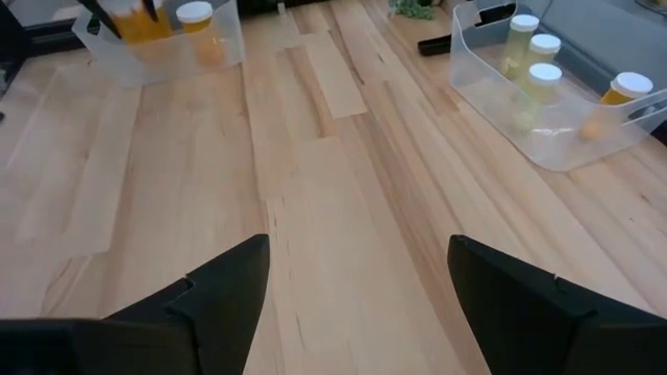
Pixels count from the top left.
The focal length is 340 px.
Would a rule saying the gripper must be to the right of the white cap near [631, 83], in the camera's view, be satisfied?
=> No
Were the bottle near [524, 22] and the white cap near [631, 83] swapped, would the camera then see the bottle near [524, 22] to the right or left of the white cap near [631, 83]?
=> Right
Turned upside down by a half turn, would the image show the bottle near [524, 22] in its left half?
=> Yes
If someone viewed this photo upside down, would the bottle near [524, 22] look higher than the white cap near [631, 83] to them?
=> No
